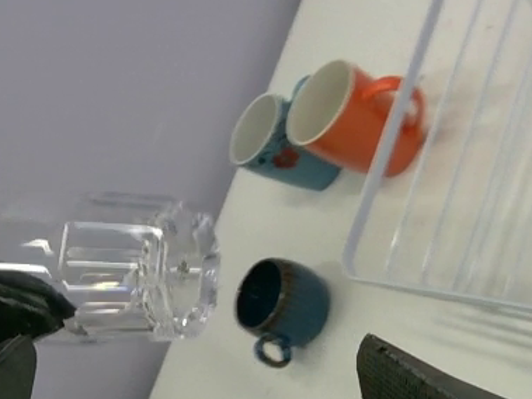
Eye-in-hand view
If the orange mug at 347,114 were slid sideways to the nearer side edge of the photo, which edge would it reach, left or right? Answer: right
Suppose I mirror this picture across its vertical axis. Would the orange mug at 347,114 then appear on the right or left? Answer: left
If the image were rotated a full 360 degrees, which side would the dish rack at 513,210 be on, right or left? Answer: right
